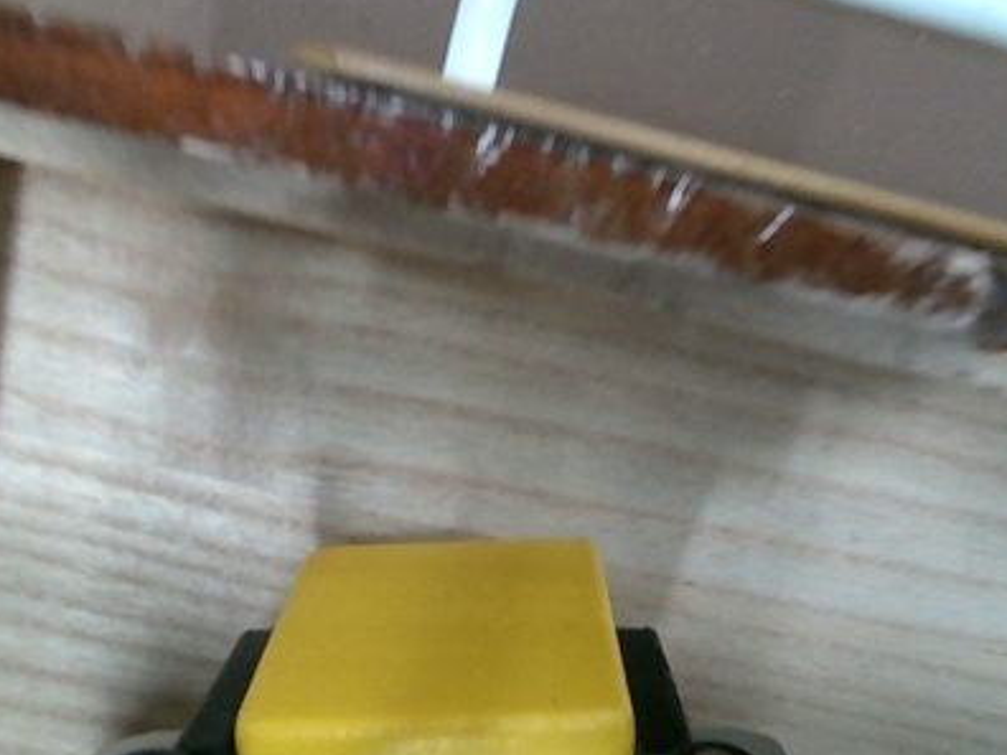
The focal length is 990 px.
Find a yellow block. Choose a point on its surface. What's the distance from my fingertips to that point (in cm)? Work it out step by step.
Where the fingertips would meet: pixel (450, 674), depth: about 16.4 cm
Yellow block: pixel (438, 718), depth: about 11.8 cm
Forward = object depth - fingertip depth = 11.8 - 16.4 = -4.6 cm
Right of the fingertips: about 0.2 cm
Down from the fingertips: about -1.1 cm
Straight-line distance = sqrt(forward^2 + right^2 + down^2) = sqrt((-4.6)^2 + 0.2^2 + (-1.1)^2) = 4.7 cm
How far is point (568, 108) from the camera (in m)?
0.278
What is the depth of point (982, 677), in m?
0.192
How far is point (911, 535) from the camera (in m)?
0.185
